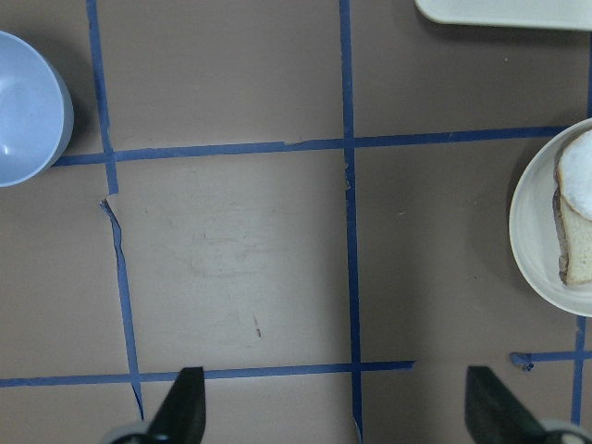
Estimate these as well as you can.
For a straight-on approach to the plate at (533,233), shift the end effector 0.22 m right and 0.02 m up.
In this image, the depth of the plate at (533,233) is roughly 0.43 m.
